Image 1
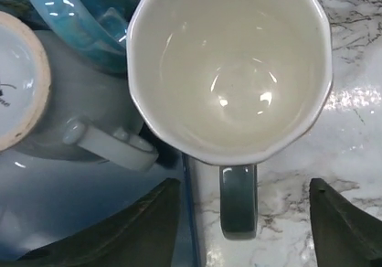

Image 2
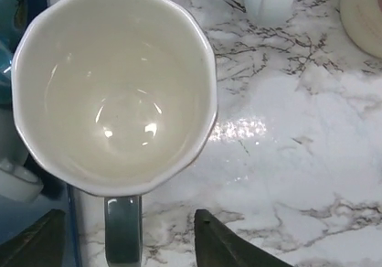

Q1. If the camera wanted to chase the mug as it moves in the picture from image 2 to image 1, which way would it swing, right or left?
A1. right

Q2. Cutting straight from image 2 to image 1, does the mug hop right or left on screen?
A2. right

